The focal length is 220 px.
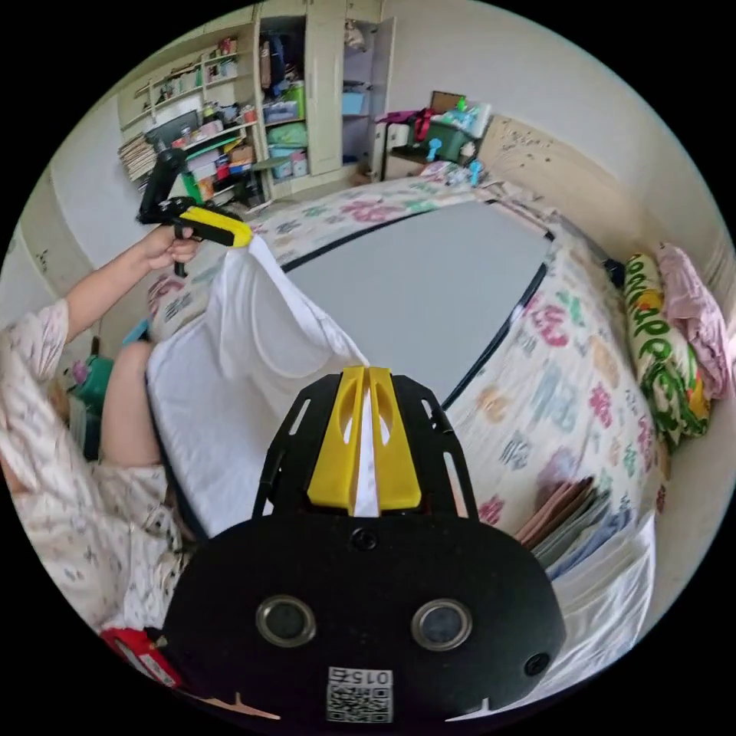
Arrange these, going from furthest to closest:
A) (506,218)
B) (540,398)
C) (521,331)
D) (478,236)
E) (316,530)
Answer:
1. (506,218)
2. (478,236)
3. (521,331)
4. (540,398)
5. (316,530)

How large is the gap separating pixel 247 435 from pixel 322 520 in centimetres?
36.0

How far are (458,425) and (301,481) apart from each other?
37.1 centimetres

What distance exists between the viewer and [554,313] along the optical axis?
0.531 meters

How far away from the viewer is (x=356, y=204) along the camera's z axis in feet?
2.535

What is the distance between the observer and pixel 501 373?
423mm

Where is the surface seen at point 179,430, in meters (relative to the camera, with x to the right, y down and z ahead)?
(-0.381, 0.116, 0.325)

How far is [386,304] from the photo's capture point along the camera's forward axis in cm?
47.0

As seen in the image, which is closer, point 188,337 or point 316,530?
point 316,530

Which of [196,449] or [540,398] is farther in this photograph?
[540,398]

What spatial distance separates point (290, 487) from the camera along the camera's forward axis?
0.200 feet

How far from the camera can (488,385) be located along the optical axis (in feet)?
1.348

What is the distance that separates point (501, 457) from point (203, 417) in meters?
0.579

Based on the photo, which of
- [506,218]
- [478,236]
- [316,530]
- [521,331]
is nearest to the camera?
[316,530]

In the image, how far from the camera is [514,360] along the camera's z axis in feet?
1.440

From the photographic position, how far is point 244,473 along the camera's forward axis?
308mm

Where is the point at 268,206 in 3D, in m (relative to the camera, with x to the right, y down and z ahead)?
(-1.093, -1.794, 1.784)

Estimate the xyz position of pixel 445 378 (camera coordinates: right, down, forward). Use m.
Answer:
(0.146, 0.010, 0.399)

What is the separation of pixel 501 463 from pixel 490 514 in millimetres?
97

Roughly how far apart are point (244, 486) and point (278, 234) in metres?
0.766

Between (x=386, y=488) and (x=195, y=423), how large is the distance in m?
0.446

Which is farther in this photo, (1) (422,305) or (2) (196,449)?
(1) (422,305)

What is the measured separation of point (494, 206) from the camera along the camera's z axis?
35.30 inches
